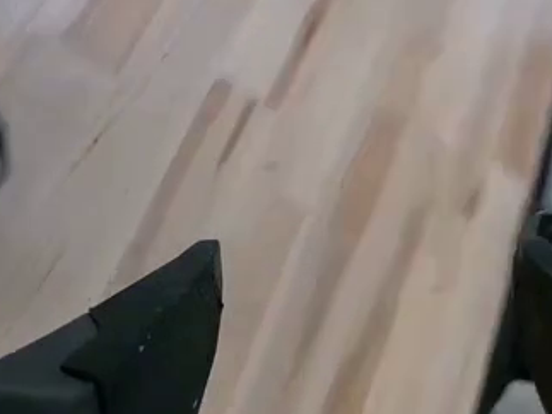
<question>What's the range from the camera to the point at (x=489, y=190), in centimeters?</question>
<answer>41.8 cm.</answer>
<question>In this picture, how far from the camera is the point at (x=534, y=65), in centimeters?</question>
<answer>45.6 cm.</answer>
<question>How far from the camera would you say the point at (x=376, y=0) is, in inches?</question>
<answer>14.6 in.</answer>
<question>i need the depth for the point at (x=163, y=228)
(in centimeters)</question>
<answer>29.2 cm.</answer>
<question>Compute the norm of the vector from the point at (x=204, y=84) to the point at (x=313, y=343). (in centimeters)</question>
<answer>16.3 cm.</answer>
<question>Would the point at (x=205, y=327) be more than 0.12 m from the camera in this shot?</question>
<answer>No.</answer>
